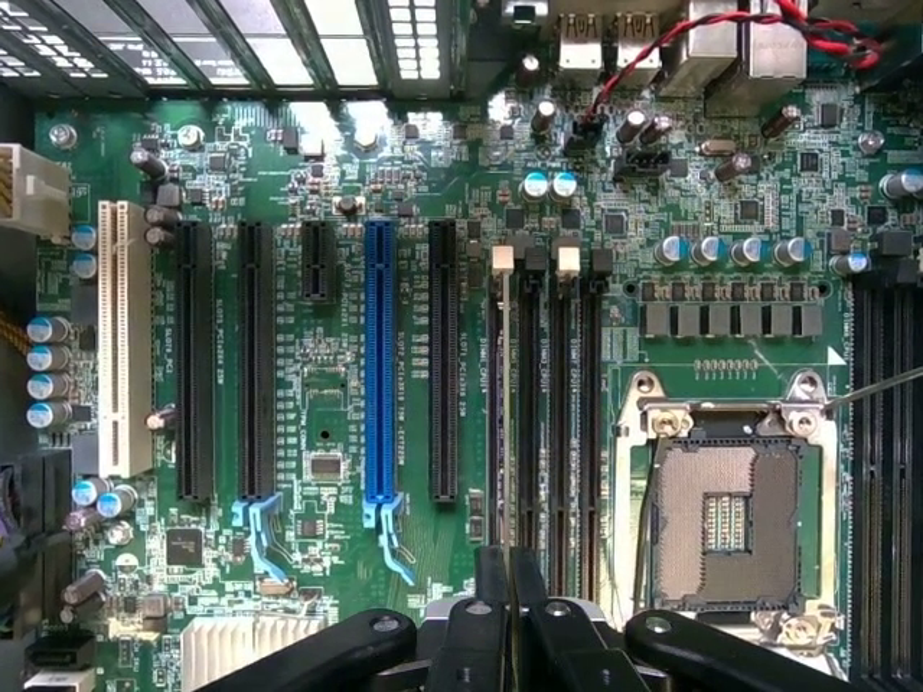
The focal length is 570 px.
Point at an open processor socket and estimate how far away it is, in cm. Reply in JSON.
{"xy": [721, 505], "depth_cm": 19.1}
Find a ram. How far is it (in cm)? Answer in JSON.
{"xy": [498, 434], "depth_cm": 19.0}
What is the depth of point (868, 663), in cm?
19.1
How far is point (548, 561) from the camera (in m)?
0.189
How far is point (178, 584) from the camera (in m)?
0.189
